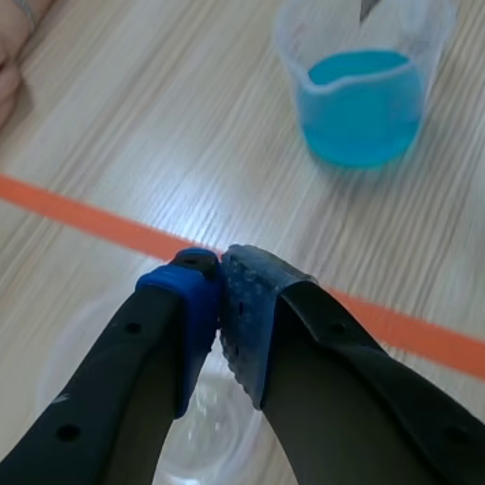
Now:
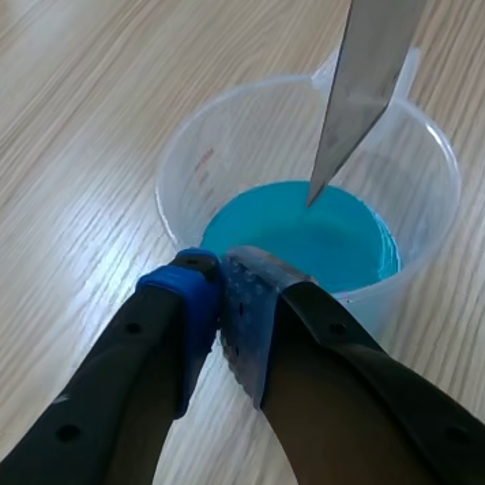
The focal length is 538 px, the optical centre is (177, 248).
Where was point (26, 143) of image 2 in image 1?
[162, 60]
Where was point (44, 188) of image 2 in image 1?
[179, 86]
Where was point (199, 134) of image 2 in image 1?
[296, 14]
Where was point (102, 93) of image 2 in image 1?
[212, 21]
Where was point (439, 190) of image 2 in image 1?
[445, 23]
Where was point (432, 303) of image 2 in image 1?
[456, 124]
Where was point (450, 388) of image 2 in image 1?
[467, 169]
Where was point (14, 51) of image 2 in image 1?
[142, 1]
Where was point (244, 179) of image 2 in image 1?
[324, 50]
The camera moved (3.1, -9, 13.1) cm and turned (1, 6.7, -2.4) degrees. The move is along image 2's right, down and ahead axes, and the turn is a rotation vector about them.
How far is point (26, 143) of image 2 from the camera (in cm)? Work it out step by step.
Match in image 1: (162, 60)
Lens distortion: small
Corrected for the turn = (162, 60) rotated by (-1, -6.7, 2.4) degrees = (107, 67)
Disparity in x = 107 - 26 = 81 px
Pixels from centre = 107 - 177 = -70 px
Depth = (focal length × move right - pixels from centre × move ahead) / disparity = (538 × 3.1 - (-70) × 13.1) / 81 = (1667.8 - (-917)) / 81 = 2584.8 / 81 = 31.9 cm
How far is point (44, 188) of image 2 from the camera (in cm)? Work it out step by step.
Match in image 1: (179, 86)
Lens distortion: small
Corrected for the turn = (179, 86) rotated by (-1, -6.7, 2.4) degrees = (123, 94)
Disparity in y = 94 - 188 = -94 px
Pixels from centre = 94 - 248 = -154 px
Depth = (focal length × move down - pixels from centre × move ahead) / disparity = (538 × (-9) - (-154) × 13.1) / (-94) = (-4842 - (-2017.4)) / (-94) = -2824.6 / (-94) = 30.0 cm
